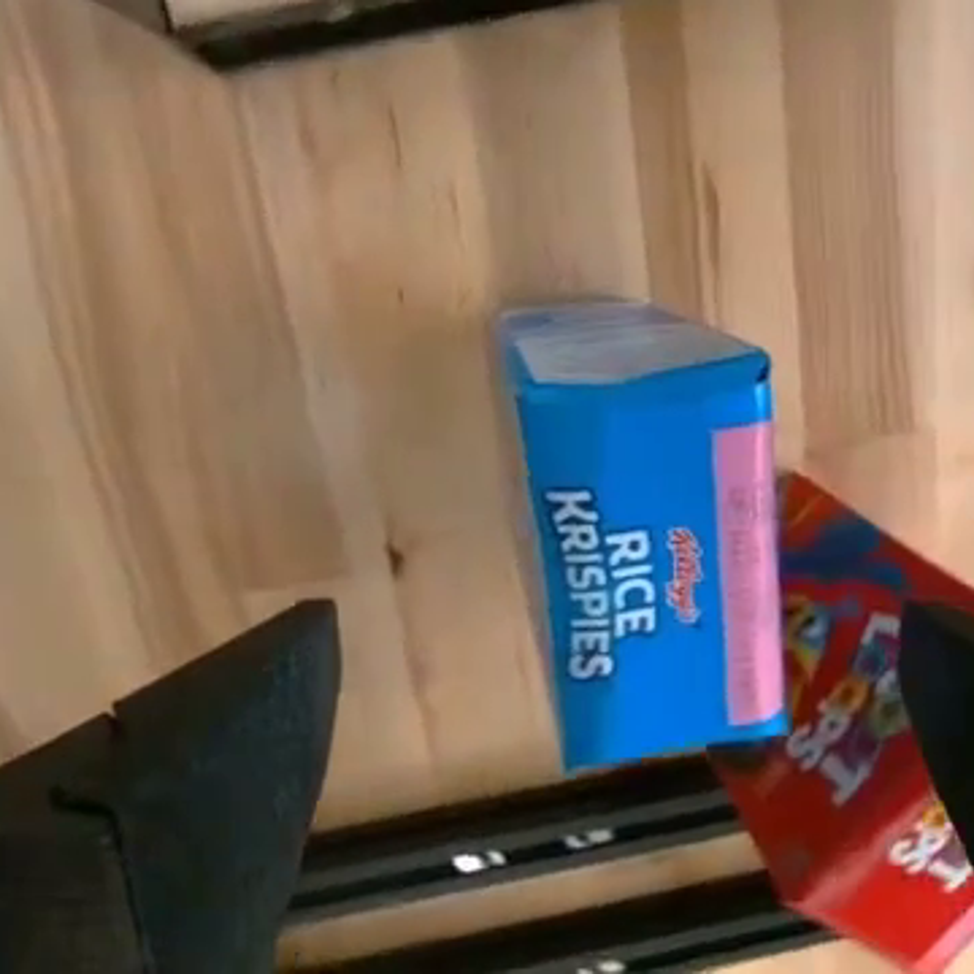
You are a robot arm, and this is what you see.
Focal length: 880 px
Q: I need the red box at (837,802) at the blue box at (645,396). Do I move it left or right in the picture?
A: left
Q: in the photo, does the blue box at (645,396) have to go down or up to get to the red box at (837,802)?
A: down
